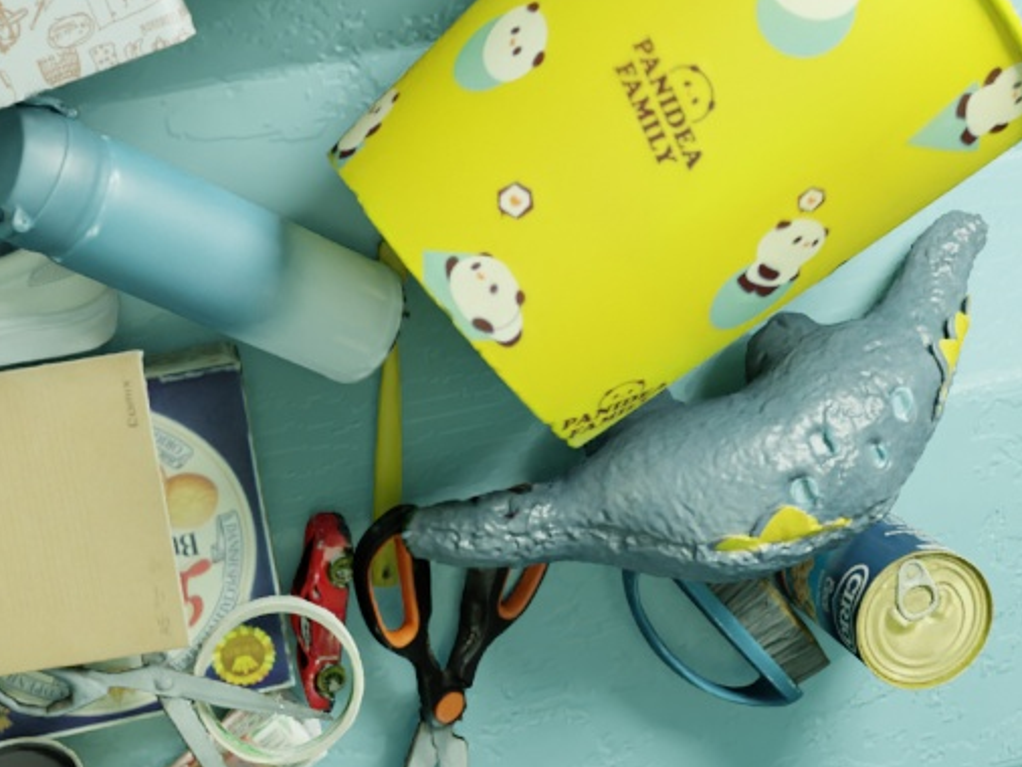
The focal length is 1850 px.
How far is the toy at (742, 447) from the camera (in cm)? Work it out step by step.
Endpoints: (406, 547), (986, 230)
Actual span ≈ 33.3 cm
Span in pixels = √((986 − 406)² + (547 − 230)²) = 661 px
Distance = focal length × actual span ÷ span in pixels = 1850 × 33.3 ÷ 661 = 93.2 cm
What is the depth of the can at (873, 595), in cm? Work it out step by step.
Endpoints: (824, 551), (969, 666)
Actual span ≈ 9.9 cm
Span in pixels = √((969 − 824)² + (666 − 551)²) = 185 px
Distance = focal length × actual span ÷ span in pixels = 1850 × 9.9 ÷ 185 = 99.0 cm
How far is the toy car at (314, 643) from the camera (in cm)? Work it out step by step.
Endpoints: (323, 511), (316, 707)
Actual span ≈ 10.2 cm
Span in pixels = √((323 − 316)² + (707 − 511)²) = 196 px
Distance = focal length × actual span ÷ span in pixels = 1850 × 10.2 ÷ 196 = 96.3 cm
